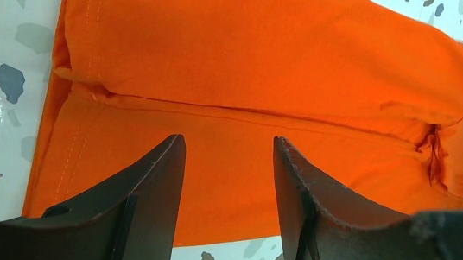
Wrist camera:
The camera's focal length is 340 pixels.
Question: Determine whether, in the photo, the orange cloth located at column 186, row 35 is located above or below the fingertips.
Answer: above

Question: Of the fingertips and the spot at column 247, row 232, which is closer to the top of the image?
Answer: the fingertips

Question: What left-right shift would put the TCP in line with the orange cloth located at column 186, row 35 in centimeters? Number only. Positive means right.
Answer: -3.0

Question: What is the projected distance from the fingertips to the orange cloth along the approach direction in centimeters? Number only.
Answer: 8.9

